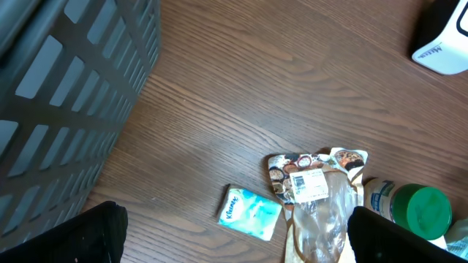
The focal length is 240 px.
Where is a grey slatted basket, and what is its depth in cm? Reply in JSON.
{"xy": [80, 53], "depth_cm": 12.8}
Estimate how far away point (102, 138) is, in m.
0.242
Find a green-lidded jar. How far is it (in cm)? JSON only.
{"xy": [413, 204], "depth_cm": 28.9}
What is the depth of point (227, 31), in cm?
35.2
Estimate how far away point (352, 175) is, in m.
0.356
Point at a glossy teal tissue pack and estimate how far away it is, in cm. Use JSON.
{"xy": [249, 212], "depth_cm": 31.0}
